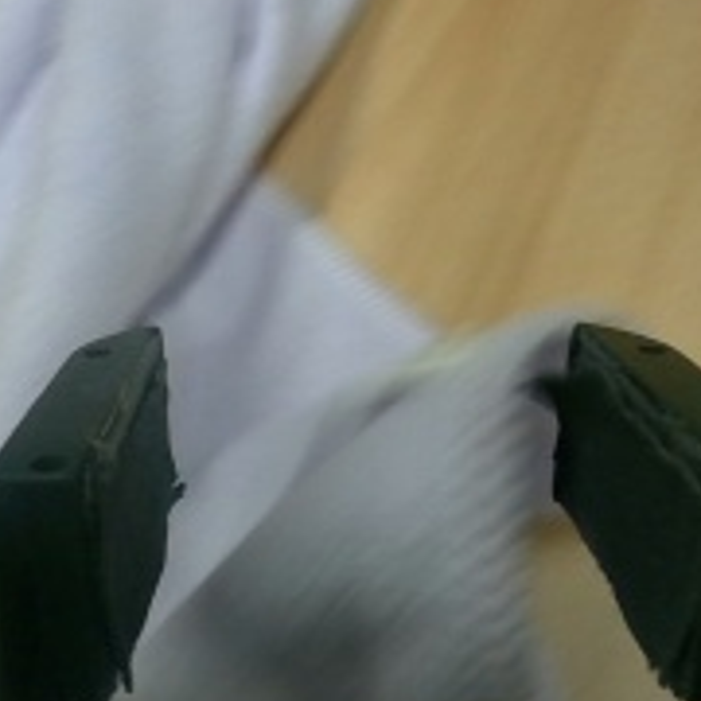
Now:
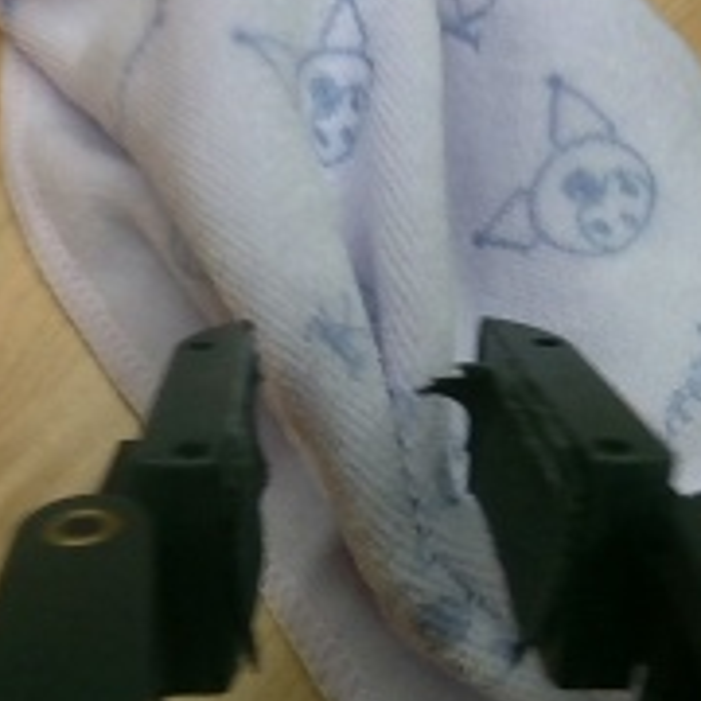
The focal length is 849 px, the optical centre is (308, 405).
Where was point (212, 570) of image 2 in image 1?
on the gripper
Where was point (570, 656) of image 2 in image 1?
on the gripper
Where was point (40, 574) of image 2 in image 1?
on the gripper
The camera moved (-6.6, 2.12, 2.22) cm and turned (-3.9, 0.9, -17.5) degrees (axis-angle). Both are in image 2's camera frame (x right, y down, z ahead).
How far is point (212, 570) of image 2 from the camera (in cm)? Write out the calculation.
Match in image 1: it moves with the camera, so can't triangulate
Depth by eye ≈ 7.8 cm
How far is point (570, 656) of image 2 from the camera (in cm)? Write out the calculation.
Match in image 1: it moves with the camera, so can't triangulate
Depth by eye ≈ 8.1 cm
